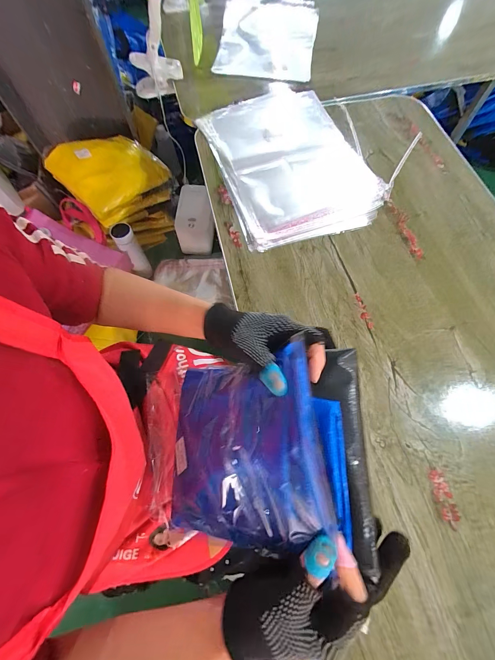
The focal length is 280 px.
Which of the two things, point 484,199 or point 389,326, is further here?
point 484,199

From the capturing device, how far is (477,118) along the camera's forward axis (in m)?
1.122

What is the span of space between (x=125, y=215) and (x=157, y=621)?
913 mm

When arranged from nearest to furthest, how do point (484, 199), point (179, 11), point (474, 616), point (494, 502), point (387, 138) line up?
point (474, 616)
point (494, 502)
point (484, 199)
point (387, 138)
point (179, 11)

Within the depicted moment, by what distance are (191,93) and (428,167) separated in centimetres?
62.6

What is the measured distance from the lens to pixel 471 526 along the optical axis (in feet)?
1.243

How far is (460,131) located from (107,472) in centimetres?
164.3

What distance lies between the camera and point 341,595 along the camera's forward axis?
0.207m

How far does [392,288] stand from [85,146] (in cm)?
89.8

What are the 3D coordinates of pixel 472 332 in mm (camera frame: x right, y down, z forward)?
(392, 4, 490)

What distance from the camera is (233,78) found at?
0.744m

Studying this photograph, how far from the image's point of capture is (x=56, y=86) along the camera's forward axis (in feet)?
2.634

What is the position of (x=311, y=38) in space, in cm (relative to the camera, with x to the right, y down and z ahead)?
(19.8, -90.1, 87.1)

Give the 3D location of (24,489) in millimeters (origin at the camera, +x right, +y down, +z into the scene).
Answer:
(-151, 108, 190)

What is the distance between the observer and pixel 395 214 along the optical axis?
0.591 meters

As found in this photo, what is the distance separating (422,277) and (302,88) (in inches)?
23.73

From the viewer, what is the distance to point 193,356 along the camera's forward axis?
525mm

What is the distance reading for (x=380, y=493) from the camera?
1.276ft

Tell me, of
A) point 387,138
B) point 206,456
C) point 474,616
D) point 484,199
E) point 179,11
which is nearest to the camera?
point 206,456

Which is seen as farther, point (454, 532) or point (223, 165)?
point (223, 165)

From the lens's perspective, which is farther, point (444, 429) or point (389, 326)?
point (389, 326)

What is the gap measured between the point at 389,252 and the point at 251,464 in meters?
0.487

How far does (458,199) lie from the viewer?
607 millimetres
